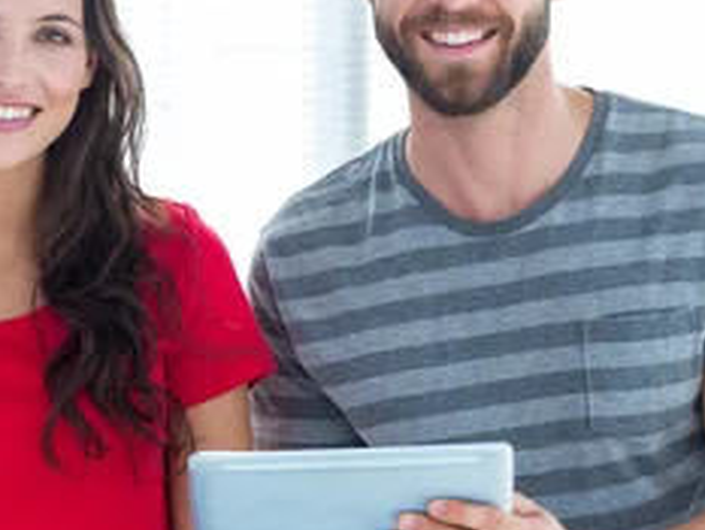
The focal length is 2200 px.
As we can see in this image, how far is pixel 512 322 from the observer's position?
2.00 m

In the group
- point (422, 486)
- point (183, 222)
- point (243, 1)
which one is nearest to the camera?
point (422, 486)

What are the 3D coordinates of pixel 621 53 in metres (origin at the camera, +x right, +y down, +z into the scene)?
(0.49, -0.39, 4.10)

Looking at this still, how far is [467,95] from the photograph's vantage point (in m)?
2.01

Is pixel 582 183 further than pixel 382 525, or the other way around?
pixel 582 183

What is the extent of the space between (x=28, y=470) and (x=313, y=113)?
2.30 metres

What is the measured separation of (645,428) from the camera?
1.99m

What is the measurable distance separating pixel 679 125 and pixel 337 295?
35 centimetres

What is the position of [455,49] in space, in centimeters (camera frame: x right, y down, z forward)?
(9, -19, 200)

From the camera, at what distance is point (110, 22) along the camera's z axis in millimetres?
1903

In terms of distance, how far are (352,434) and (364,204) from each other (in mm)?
218

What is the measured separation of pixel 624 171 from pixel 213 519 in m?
0.59

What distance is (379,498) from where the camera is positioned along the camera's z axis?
5.32ft

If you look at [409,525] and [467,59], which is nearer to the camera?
[409,525]

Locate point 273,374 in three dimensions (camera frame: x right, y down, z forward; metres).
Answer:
(-0.08, 0.10, 2.10)

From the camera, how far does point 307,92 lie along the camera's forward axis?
13.3 feet

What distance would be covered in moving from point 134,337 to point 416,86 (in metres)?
0.39

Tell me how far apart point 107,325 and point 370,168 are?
40 centimetres

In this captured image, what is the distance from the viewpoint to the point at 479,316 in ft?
6.59

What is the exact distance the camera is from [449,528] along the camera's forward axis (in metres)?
1.64

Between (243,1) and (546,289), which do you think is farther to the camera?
(243,1)

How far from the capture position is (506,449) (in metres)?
1.60

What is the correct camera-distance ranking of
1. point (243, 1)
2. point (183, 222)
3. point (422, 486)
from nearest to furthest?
point (422, 486)
point (183, 222)
point (243, 1)
